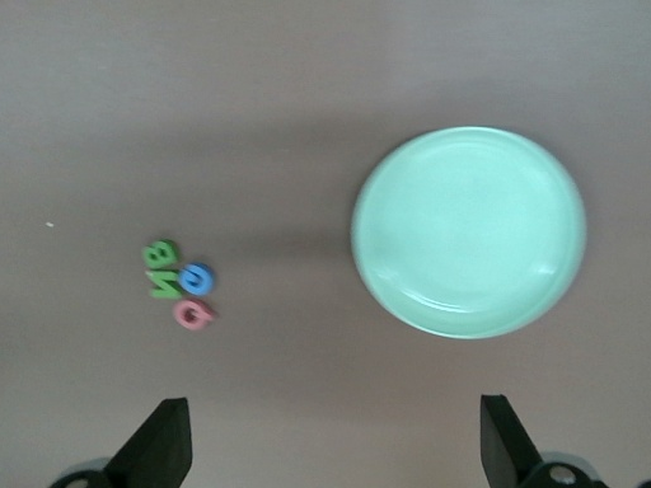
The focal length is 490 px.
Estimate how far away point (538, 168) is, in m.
0.428
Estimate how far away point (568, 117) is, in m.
0.422
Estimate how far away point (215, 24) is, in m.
0.434
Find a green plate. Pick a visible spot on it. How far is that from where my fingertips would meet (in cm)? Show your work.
Where the fingertips would meet: pixel (335, 404), depth: about 16.4 cm
Green plate: pixel (468, 229), depth: about 45.6 cm
Forward = object depth - fingertip depth = 45.6 - 16.4 = 29.2 cm
Right of the fingertips: about 10.4 cm
Down from the fingertips: about -5.6 cm
Straight-line distance = sqrt(forward^2 + right^2 + down^2) = sqrt(29.2^2 + 10.4^2 + (-5.6)^2) = 31.5 cm
